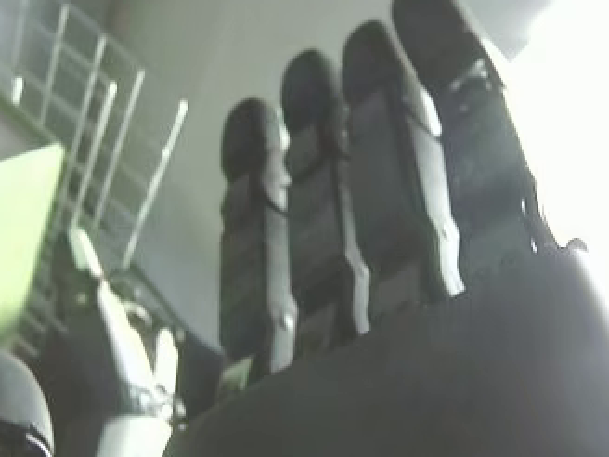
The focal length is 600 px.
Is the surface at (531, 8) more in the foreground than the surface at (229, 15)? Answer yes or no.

Yes.

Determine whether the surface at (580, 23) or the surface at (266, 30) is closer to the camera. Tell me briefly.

The surface at (580, 23), by the look of it.

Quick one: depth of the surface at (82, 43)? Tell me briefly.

Approximately 0.420 m.

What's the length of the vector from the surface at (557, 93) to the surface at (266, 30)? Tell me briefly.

About 0.197 m.

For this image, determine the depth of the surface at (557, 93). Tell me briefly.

Roughly 0.370 m.

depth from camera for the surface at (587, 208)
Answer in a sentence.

The depth is 0.391 m.

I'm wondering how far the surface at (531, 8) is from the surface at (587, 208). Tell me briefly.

About 0.133 m.

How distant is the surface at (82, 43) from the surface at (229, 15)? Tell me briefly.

About 0.103 m, straight-line.

